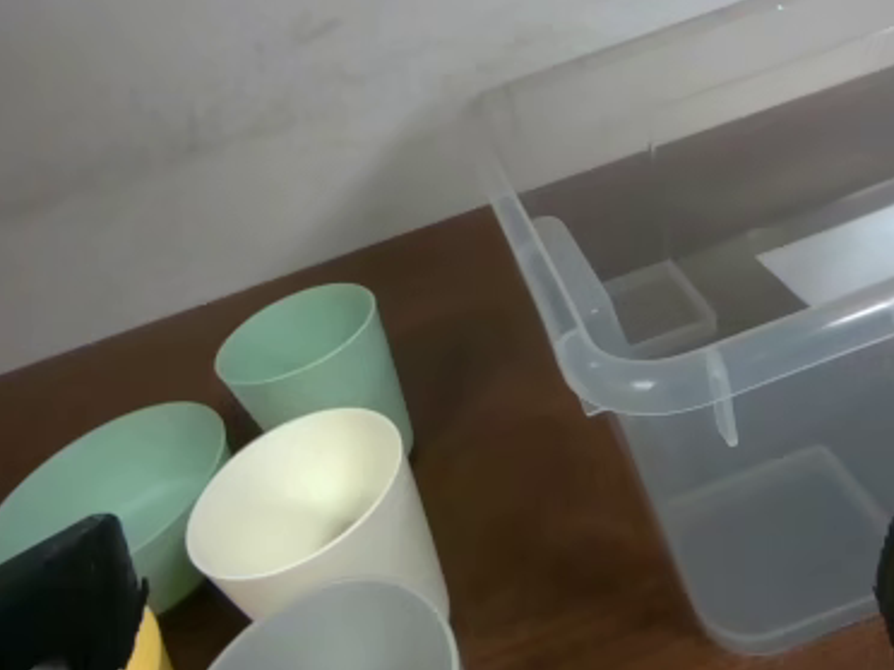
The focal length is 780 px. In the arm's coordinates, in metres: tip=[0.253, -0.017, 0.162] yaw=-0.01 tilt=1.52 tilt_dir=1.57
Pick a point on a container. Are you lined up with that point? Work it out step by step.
Container: at (890, 205)
Going straight down, the gripper lands: below the picture
Gap right in the picture ~ 0.179 m
Gap up in the picture ~ 0.348 m
Picture right, in the arm's axes = (cos(yaw), sin(yaw)) = (cos(-0.01), sin(-0.01)) = (1.000, -0.010)
Picture up, in the arm's axes = (-sin(yaw), cos(yaw)) = (0.010, 1.000)
Move = gap right * picture right + gap up * picture up = 0.179 * (1.000, -0.010) + 0.348 * (0.010, 1.000) = (0.182, 0.346) m
Target = tip + move = (0.253, -0.017) + (0.182, 0.346) = (0.435, 0.329) m
Length of the move = sqrt(0.182**2 + 0.346**2) = 0.391 m
Lined up (within 0.02 m)? 0.391 >= 0.02, so no
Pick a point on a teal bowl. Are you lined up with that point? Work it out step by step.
Teal bowl: at (133, 471)
Going straight down, the gripper lands: below the picture
Gap right in the picture ~ -0.256 m
Gap up in the picture ~ 0.244 m
Picture right, in the arm's axes = (cos(yaw), sin(yaw)) = (cos(-0.01), sin(-0.01)) = (1.000, -0.010)
Picture up, in the arm's axes = (-sin(yaw), cos(yaw)) = (0.010, 1.000)
Move = gap right * picture right + gap up * picture up = -0.256 * (1.000, -0.010) + 0.244 * (0.010, 1.000) = (-0.254, 0.247) m
Target = tip + move = (0.253, -0.017) + (-0.254, 0.247) = (-0.001, 0.230) m
Length of the move = sqrt((-0.254)**2 + 0.247**2) = 0.354 m
Lined up (within 0.02 m)? 0.354 >= 0.02, so no
